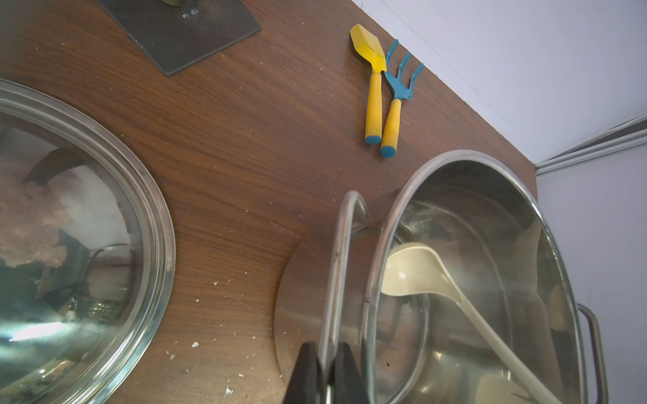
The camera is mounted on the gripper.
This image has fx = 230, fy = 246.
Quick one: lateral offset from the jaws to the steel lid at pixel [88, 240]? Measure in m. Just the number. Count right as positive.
-0.198
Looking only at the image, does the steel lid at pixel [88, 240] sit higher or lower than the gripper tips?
higher
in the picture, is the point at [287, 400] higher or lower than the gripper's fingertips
lower
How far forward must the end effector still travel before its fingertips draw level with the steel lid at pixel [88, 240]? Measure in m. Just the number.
0.097
